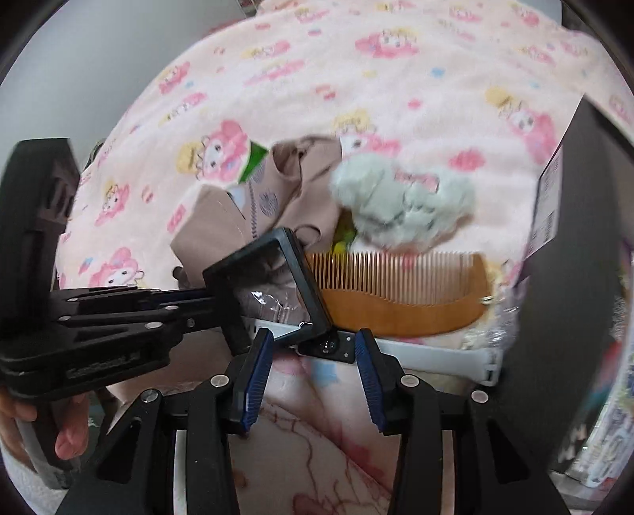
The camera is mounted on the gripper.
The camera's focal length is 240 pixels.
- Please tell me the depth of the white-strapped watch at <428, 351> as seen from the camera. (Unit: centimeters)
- Approx. 13.1 cm.
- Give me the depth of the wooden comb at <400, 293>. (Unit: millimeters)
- Approx. 142 mm.
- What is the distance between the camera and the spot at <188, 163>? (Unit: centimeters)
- Approx. 24.9 cm.
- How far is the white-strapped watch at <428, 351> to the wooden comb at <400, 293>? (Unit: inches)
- Approx. 1.6 in.
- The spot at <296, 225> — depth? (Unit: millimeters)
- Approx. 164 mm.
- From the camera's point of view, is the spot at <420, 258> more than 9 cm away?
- Yes.
